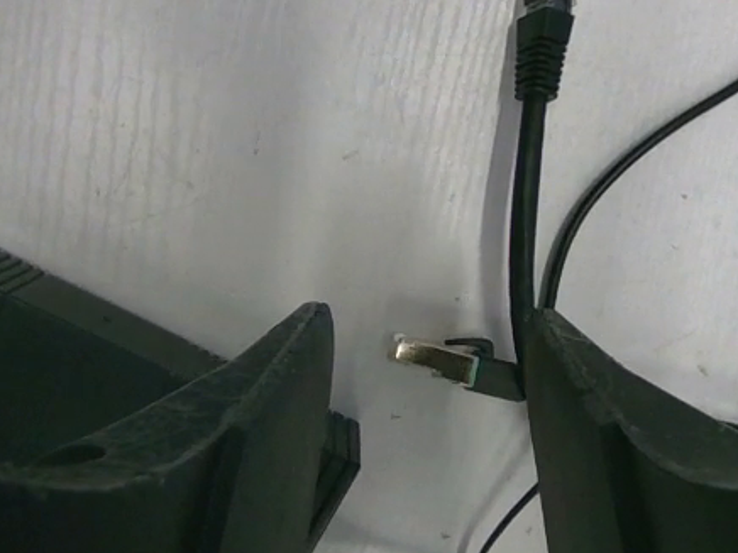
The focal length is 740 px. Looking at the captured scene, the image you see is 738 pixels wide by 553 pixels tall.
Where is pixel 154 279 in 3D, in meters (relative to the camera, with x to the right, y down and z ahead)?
(-0.055, 0.001, 0.196)

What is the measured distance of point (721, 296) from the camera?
206 millimetres

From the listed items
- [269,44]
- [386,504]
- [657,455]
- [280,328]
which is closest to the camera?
[657,455]

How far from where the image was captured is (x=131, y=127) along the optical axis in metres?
0.189

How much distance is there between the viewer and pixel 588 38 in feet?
0.626

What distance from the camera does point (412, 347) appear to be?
0.196 m

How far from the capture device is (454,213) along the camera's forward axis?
19.7 centimetres

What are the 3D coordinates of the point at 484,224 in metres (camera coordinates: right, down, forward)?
(0.032, -0.014, 0.198)

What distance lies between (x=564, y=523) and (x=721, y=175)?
14.0cm

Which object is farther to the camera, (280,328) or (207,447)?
(280,328)

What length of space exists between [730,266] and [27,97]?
0.637 feet

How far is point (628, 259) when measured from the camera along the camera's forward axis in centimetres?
20.3

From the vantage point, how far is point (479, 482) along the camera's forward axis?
8.35 inches

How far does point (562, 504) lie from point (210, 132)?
5.15 inches

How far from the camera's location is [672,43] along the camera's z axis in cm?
19.2

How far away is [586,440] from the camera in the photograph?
0.084m

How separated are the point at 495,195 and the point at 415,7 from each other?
0.176ft

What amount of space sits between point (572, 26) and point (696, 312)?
0.294 ft

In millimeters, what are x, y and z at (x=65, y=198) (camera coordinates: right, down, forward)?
(-76, -20, 192)

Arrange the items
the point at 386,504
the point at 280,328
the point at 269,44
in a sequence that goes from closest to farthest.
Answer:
the point at 280,328 → the point at 269,44 → the point at 386,504

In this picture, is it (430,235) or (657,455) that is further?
(430,235)

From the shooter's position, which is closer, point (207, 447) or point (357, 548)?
point (207, 447)

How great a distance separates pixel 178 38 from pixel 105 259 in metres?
0.059
